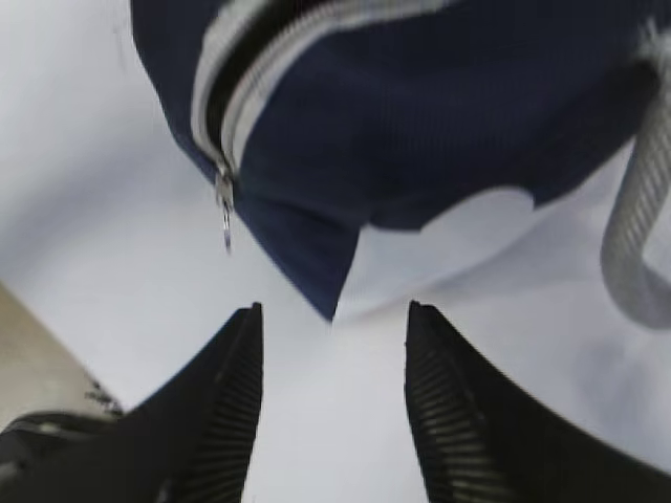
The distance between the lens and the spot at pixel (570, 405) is 28.5 centimeters.
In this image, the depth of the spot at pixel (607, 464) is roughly 6.2 centimeters.
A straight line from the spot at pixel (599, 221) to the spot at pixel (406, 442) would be 18.1 centimeters long.
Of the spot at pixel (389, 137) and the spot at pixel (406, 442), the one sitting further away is the spot at pixel (406, 442).
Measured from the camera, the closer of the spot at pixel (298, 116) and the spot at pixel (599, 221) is the spot at pixel (298, 116).
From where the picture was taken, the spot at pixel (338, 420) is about 27.0 centimeters away.
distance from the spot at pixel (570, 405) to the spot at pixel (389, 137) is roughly 23.0 centimeters
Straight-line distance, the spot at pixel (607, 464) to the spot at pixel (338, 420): 22.2 centimeters.
